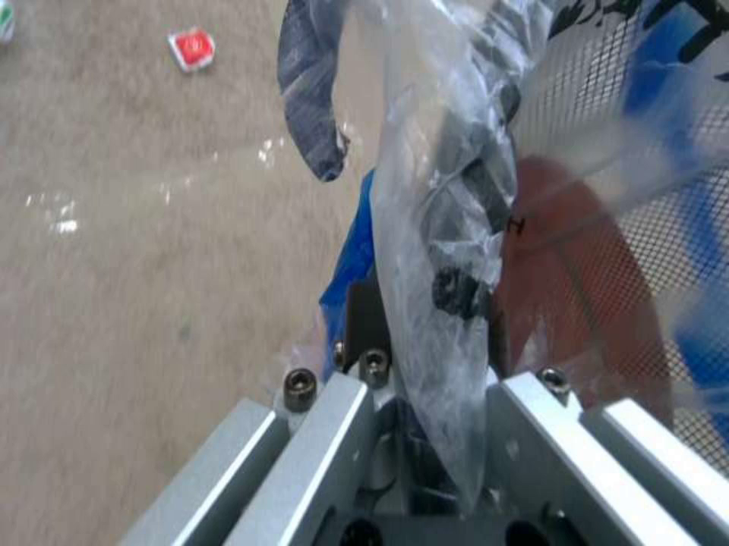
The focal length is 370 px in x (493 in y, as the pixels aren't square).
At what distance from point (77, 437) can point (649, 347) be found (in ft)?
1.463

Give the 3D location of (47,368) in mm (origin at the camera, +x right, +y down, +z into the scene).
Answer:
(-293, 67, 339)

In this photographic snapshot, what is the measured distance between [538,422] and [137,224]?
17.29 inches

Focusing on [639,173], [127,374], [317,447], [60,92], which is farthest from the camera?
[60,92]

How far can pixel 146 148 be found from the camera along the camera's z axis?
0.430 metres

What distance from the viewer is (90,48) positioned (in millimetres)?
436

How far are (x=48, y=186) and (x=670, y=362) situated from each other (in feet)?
1.758

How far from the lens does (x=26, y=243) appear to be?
0.360m

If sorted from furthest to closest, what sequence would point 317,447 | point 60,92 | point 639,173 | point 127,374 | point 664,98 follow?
point 60,92
point 127,374
point 639,173
point 664,98
point 317,447

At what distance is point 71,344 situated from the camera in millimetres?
350

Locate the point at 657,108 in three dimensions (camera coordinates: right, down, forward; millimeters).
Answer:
(134, -57, 169)

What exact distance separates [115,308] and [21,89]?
21.2cm

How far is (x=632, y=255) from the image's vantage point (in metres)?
0.204

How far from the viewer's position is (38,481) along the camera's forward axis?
0.317 meters

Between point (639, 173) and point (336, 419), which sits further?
point (639, 173)

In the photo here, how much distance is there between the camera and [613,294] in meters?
0.211

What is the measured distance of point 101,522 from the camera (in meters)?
0.325

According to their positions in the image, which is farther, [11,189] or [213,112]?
[213,112]

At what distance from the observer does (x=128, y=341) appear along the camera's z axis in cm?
37.0

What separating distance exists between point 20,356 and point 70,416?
60mm

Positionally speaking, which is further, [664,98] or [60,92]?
[60,92]

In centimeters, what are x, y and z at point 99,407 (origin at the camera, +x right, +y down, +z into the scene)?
(-25.0, 9.6, 34.6)

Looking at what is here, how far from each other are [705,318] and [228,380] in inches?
15.21
